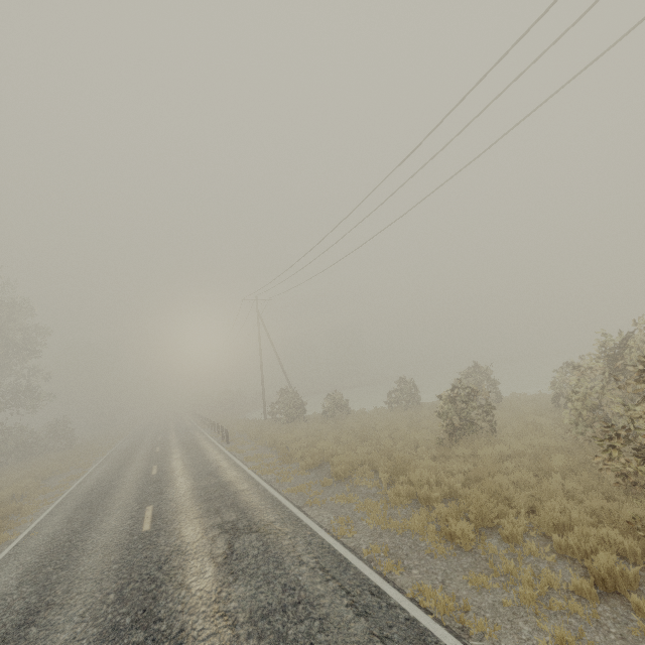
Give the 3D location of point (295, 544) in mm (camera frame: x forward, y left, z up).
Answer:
(6875, 569, -4737)

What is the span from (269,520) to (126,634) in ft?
12.3

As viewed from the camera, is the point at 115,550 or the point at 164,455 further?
the point at 164,455

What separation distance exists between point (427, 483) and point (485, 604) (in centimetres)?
459

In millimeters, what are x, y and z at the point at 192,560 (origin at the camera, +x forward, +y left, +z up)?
(6750, 2711, -4989)

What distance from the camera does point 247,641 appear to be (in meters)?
4.40

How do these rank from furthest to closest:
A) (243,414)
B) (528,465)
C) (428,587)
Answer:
(243,414)
(528,465)
(428,587)

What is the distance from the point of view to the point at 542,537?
6.11 meters

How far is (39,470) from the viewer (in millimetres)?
21141

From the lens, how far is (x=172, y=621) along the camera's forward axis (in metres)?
5.02

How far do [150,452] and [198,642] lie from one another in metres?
20.6

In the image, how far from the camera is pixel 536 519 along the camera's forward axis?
6.28 m

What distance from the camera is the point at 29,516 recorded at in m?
12.7

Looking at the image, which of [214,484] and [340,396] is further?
[340,396]

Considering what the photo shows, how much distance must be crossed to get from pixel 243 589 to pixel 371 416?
1628 cm

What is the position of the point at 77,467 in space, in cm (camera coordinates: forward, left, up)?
(2206, 1679, -989)

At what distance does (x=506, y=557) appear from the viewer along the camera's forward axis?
18.6ft

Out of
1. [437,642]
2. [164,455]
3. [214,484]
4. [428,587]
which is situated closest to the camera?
[437,642]

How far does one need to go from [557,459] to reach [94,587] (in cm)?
1104

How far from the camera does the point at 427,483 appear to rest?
9.25m

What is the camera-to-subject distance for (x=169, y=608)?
5340 mm

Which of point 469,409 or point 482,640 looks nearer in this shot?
point 482,640
